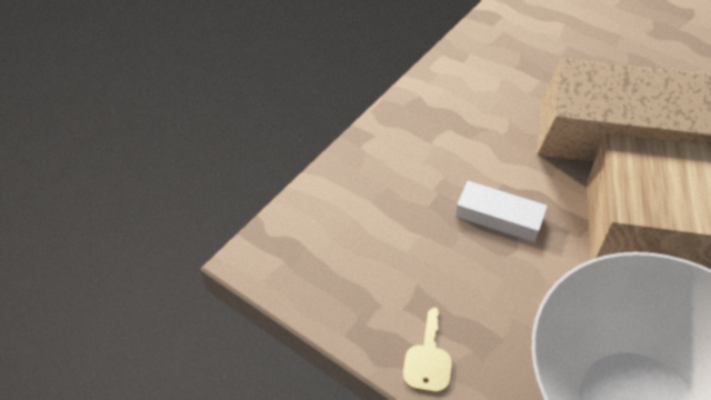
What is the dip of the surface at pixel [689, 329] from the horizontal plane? 52°
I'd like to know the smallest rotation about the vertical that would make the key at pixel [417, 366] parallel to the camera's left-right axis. 79°
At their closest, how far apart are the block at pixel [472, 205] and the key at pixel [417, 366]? 3.0 in
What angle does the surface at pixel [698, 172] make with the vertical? 90°
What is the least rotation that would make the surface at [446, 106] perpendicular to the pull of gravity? 0°
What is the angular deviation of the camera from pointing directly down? 40°
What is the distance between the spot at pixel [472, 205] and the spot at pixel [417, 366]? 4.8 in
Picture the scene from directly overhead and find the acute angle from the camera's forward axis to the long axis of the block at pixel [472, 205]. 66°
